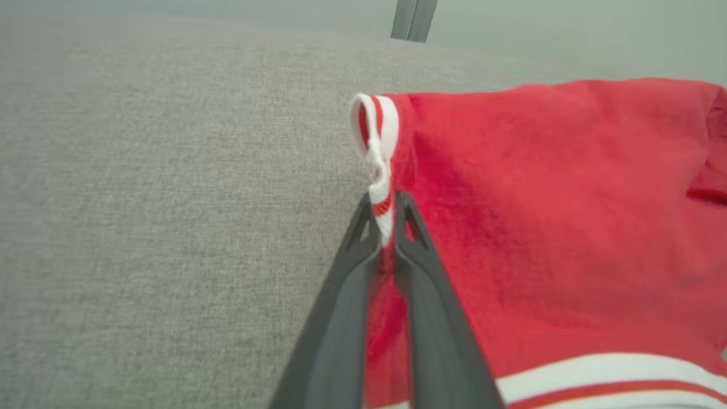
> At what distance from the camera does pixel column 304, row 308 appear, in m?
0.129 m
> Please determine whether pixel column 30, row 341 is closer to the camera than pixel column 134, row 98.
Yes
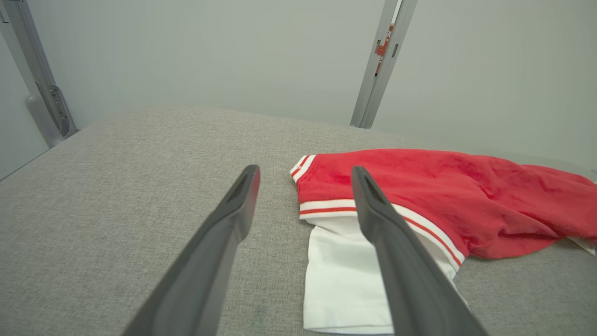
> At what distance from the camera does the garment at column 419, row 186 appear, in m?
0.221 m
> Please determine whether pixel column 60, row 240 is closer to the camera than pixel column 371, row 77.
Yes
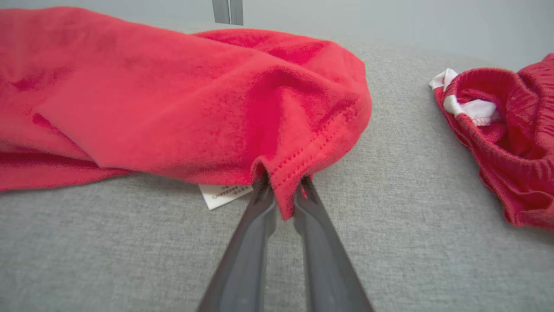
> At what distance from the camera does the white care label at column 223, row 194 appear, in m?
0.117 m
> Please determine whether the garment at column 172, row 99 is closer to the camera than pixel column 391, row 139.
Yes
